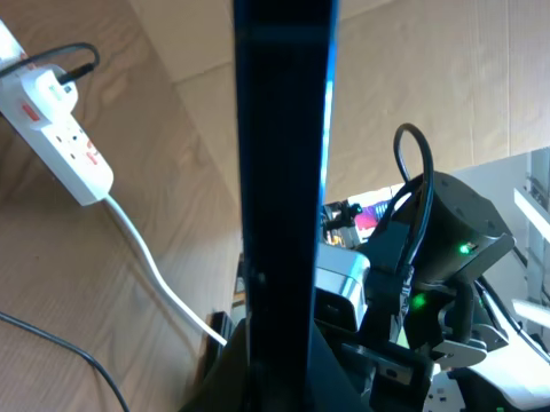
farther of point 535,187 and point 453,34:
Point 535,187.
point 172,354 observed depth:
53cm.
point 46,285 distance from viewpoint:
36cm.
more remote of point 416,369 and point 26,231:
Point 26,231.
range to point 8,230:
34cm.
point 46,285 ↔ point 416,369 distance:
34cm.
